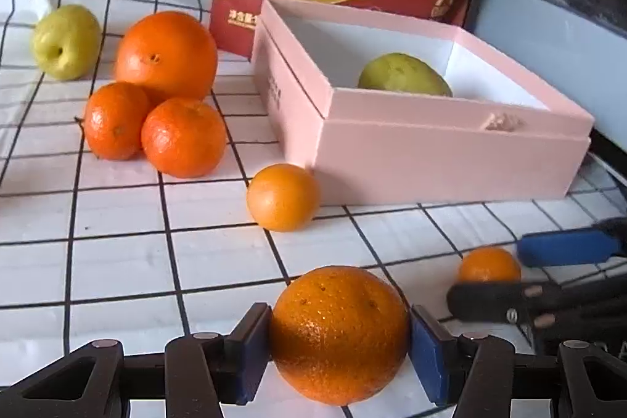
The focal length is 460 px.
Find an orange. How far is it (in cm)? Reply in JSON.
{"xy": [340, 335], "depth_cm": 12.1}
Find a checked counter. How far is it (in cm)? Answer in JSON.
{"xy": [26, 264], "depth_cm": 16.7}
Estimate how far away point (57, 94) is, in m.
0.295
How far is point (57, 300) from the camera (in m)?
0.158
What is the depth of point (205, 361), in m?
0.086
